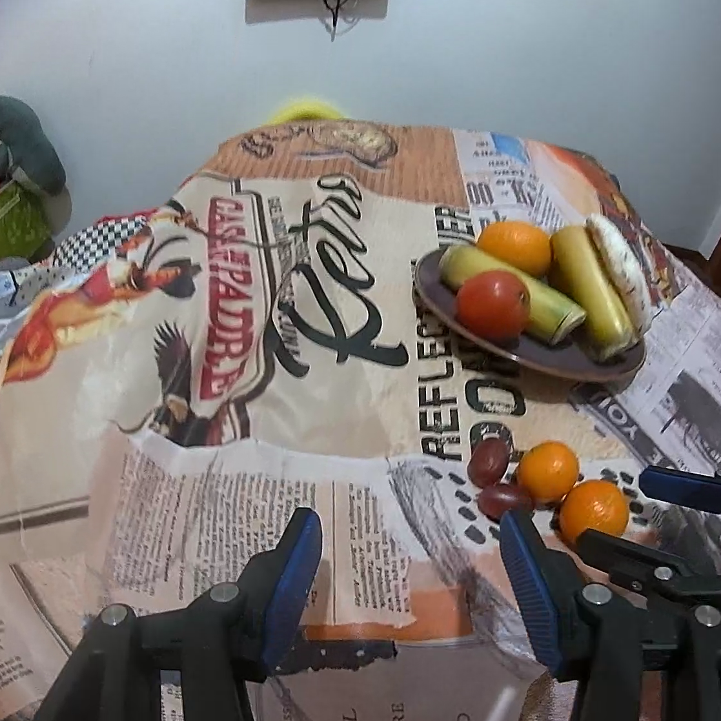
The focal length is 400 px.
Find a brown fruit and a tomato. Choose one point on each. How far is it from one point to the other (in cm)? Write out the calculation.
Brown fruit: at (488, 460), depth: about 20.5 cm
Tomato: at (492, 303), depth: about 23.0 cm
Difference in the image plane: about 9.2 cm
Depth difference = 23.0 - 20.5 = 2.5 cm
Straight-line distance = sqrt(difference in the image plane^2 + depth difference^2) = sqrt(9.2^2 + 2.5^2) = 9.5 cm
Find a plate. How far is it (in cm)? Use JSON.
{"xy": [625, 364], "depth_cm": 26.3}
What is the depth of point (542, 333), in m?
0.27
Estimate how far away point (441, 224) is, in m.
0.39
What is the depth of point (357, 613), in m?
0.15
